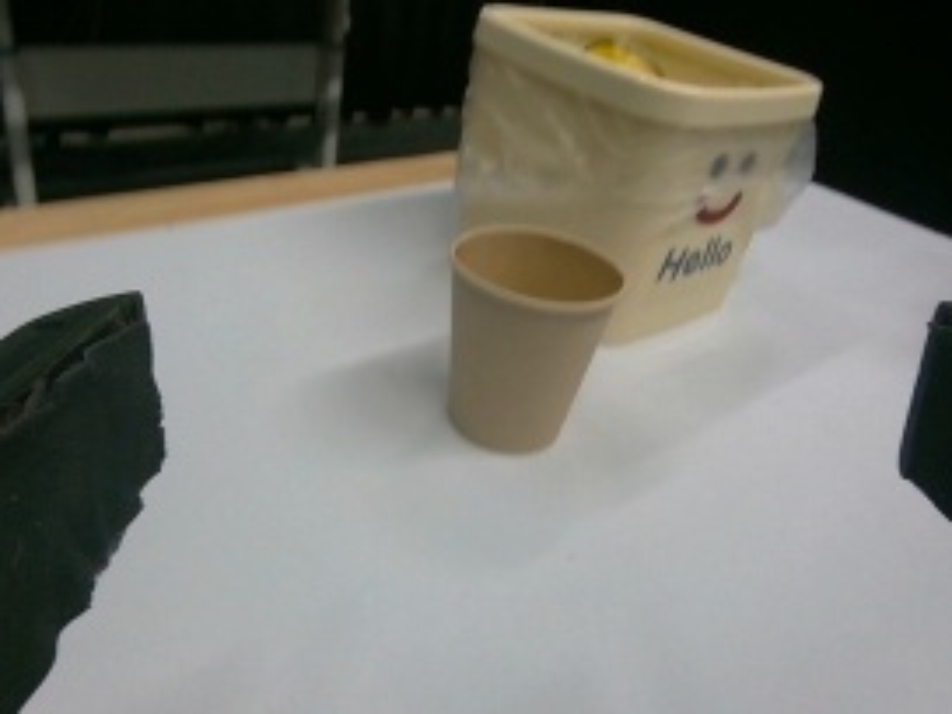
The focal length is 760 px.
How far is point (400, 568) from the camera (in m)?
0.27
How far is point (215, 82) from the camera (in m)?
1.91
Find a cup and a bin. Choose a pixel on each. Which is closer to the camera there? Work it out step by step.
Cup: at (530, 337), depth ≈ 29.7 cm
Bin: at (645, 183), depth ≈ 37.3 cm
Depths: 29.7 < 37.3
Answer: cup
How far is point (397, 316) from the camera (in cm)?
42.4
